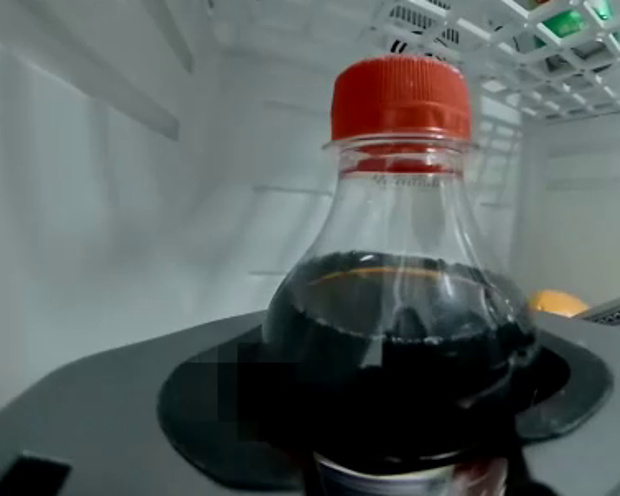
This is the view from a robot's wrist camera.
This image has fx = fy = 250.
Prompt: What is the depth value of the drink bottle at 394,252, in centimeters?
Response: Around 8.3 cm.

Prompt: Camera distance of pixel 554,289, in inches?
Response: Around 7.6 in.

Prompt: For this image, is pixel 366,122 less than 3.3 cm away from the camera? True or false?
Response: False.

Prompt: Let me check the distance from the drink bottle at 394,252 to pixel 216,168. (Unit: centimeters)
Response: They're about 13.3 cm apart.

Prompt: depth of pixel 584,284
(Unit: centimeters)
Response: Its depth is about 16.0 cm.

